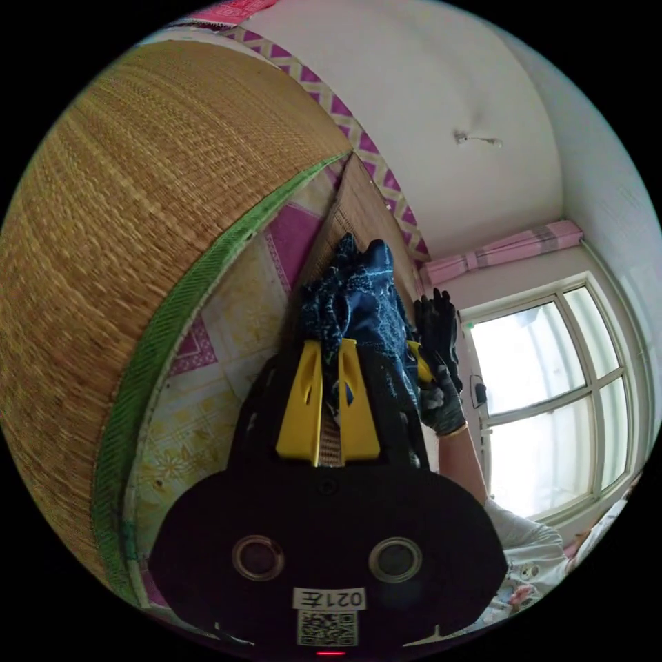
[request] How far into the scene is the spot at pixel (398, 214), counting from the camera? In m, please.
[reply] ~1.623 m
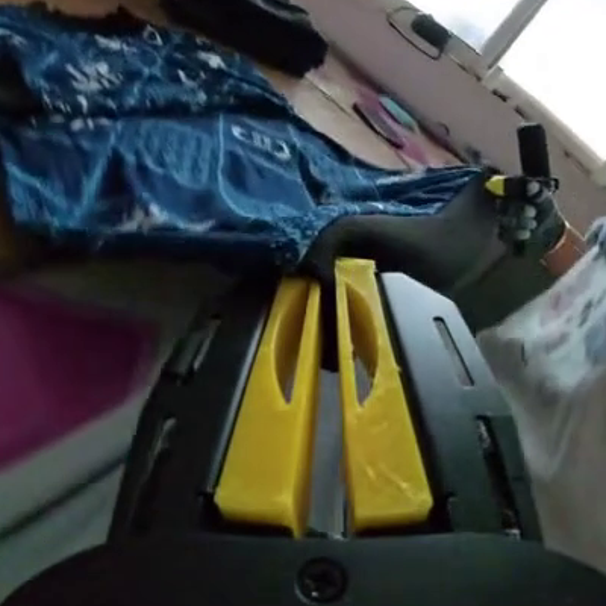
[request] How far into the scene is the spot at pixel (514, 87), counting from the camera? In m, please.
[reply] ~1.316 m
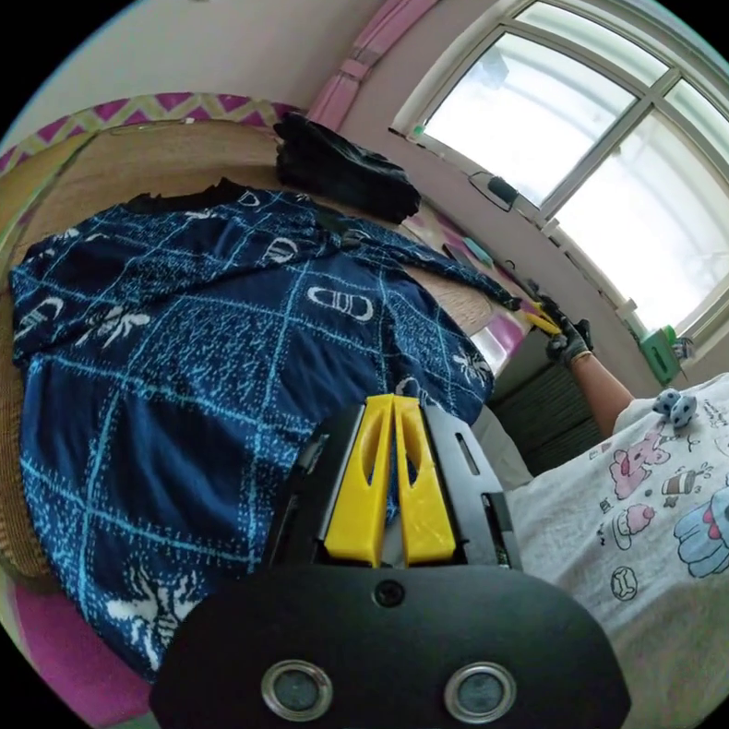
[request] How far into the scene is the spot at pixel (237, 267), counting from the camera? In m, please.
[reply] ~0.281 m
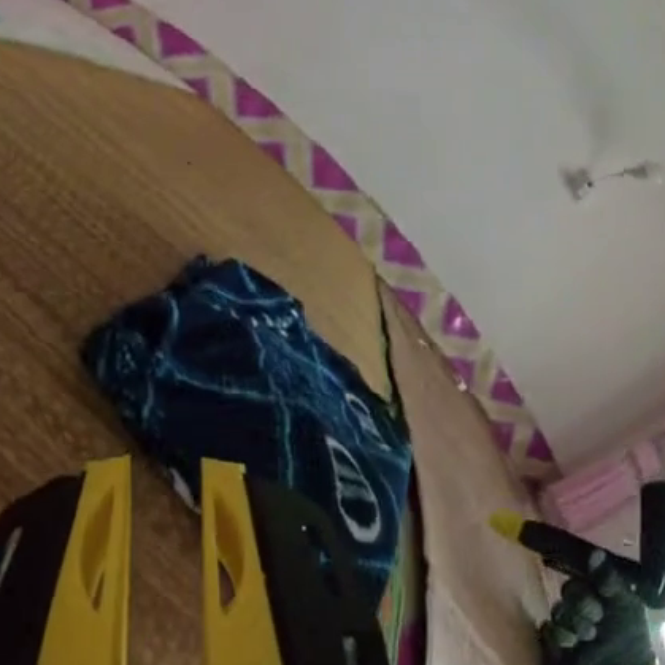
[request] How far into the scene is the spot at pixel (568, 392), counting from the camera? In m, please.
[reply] ~2.065 m
